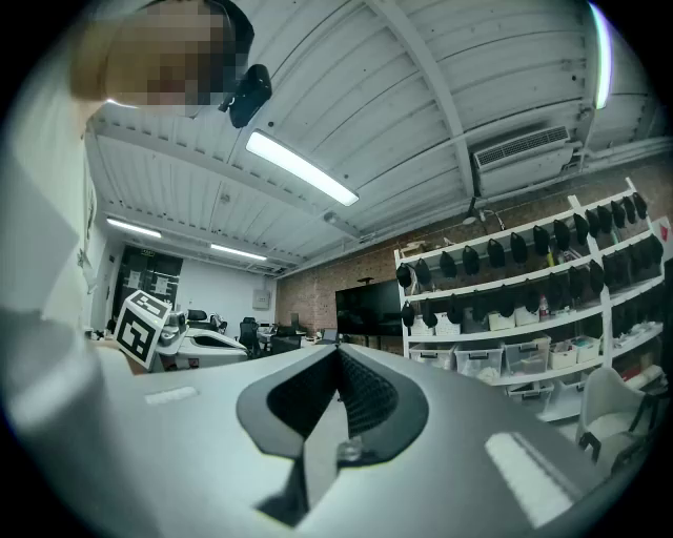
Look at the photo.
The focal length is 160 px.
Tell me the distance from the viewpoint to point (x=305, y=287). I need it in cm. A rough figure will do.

Its depth is about 408 cm.

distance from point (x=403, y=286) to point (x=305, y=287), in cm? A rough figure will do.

About 294 cm, straight-line.

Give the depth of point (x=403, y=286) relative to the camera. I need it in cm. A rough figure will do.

Roughly 160 cm.

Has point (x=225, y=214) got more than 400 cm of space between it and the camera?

no

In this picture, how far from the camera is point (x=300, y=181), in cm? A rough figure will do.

Estimated at 181 cm.

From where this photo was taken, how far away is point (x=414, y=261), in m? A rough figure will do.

It's 1.60 m away.

